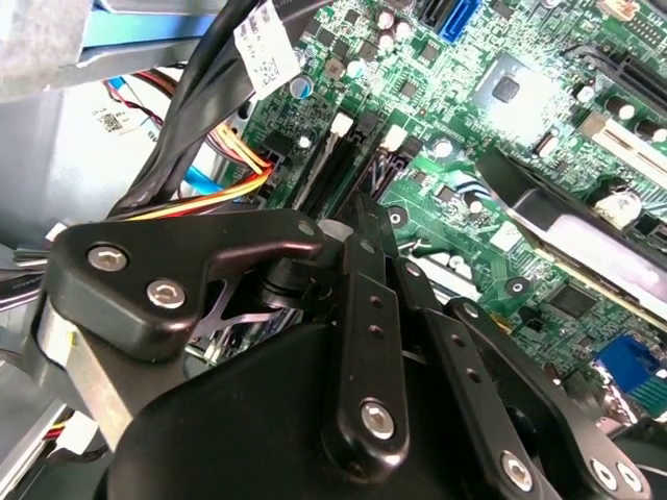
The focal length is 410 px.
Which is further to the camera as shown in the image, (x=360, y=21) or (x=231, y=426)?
(x=360, y=21)

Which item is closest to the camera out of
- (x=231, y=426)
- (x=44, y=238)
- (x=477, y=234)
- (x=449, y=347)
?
(x=231, y=426)

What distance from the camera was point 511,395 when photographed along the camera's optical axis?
0.102m

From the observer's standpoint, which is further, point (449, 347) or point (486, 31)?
point (486, 31)

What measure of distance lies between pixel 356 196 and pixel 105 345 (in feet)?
0.383

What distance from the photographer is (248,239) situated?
102 millimetres

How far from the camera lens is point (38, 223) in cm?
23.4

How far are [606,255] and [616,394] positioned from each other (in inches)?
6.17

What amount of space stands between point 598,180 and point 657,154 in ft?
0.076

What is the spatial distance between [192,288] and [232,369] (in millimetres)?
18

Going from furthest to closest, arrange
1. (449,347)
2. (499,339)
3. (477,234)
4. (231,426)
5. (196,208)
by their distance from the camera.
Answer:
1. (477,234)
2. (196,208)
3. (499,339)
4. (449,347)
5. (231,426)

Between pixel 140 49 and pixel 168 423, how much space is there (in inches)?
3.28

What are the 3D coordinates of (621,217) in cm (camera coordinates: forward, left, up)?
(18.1, -12.8, 1.3)

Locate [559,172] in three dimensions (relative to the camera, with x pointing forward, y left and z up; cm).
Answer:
(18.0, -10.0, 3.3)

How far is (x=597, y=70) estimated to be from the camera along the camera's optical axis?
15.9 cm

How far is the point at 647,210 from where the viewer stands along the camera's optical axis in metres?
0.184

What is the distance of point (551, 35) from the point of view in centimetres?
15.5

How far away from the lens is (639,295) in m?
0.127

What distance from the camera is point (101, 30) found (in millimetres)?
78

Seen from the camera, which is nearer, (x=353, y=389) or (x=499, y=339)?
(x=353, y=389)

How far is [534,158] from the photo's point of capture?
17.8cm

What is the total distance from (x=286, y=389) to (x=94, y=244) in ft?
0.146

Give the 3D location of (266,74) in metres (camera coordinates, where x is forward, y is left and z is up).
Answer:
(0.101, 0.016, 0.042)
